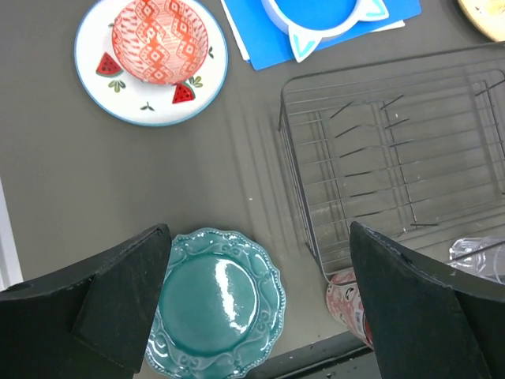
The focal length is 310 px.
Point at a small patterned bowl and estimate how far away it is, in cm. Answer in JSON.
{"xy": [160, 41], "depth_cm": 41.7}
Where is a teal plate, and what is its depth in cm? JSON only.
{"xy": [216, 328], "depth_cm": 42.1}
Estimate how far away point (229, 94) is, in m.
0.46
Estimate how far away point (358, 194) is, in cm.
47.8
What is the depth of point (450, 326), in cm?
7.0
